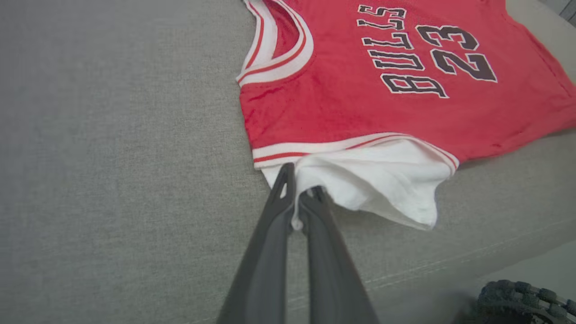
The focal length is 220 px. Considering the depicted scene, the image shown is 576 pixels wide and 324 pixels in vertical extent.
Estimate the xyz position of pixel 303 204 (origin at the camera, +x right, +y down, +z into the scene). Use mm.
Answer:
(5, 18, 79)

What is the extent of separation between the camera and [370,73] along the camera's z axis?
22.8 cm

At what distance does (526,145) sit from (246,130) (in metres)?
0.292

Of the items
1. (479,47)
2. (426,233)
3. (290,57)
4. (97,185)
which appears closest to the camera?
(97,185)

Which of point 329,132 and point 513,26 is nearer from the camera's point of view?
point 329,132

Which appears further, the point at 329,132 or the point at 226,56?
the point at 226,56

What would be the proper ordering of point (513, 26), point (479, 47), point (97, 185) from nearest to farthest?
point (97, 185)
point (479, 47)
point (513, 26)

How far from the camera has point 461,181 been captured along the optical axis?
19.7 centimetres

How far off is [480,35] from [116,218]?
0.464 metres

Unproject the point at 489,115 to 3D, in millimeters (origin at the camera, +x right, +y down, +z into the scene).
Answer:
(214, -41, 226)

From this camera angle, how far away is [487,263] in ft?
0.585

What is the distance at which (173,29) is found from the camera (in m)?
0.229

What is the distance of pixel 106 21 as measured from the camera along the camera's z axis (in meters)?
0.229

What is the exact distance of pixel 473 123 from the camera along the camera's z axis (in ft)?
0.719

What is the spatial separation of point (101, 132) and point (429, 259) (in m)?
0.285

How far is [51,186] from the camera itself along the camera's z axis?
153 mm

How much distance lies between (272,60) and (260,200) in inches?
5.42

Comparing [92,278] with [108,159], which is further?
[108,159]

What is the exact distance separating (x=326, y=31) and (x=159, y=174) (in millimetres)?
228

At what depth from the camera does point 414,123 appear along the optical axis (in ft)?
0.679

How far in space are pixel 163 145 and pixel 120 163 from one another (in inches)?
1.34

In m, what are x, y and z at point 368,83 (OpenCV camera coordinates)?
(0.081, -0.072, 0.222)

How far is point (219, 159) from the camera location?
0.576 ft
